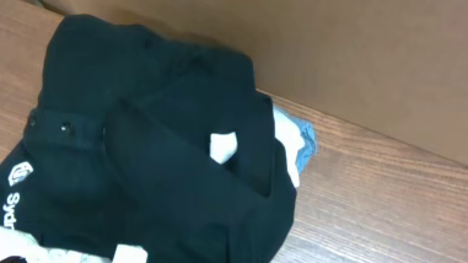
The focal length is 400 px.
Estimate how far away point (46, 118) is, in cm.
35.3
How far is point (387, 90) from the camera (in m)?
0.411
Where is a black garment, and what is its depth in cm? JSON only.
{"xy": [127, 184], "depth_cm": 32.5}
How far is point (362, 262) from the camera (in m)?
0.451
